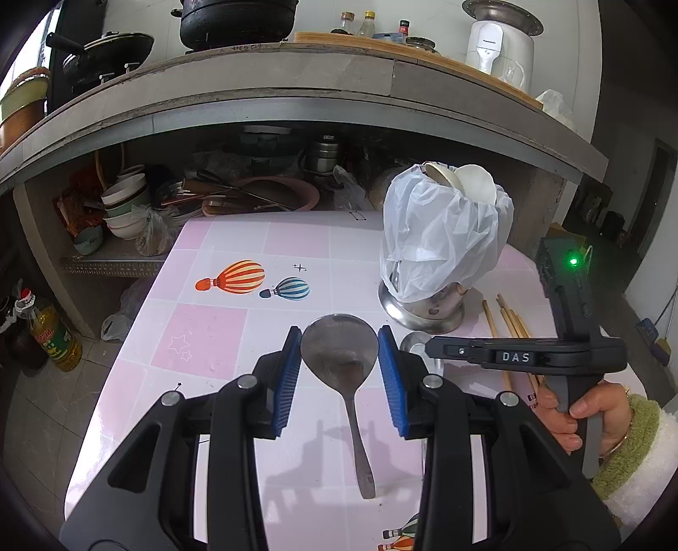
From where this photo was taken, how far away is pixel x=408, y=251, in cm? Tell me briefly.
The distance from the camera to pixel x=408, y=251 is 24.8 centimetres.
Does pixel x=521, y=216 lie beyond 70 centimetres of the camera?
No
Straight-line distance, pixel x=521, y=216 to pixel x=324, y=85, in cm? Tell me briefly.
From pixel x=521, y=216 to pixel x=324, y=85 it is 50.7 centimetres.
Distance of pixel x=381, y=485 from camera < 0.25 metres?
Yes
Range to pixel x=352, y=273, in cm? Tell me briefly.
Pixel x=352, y=273 sits 36.2 centimetres from the camera.
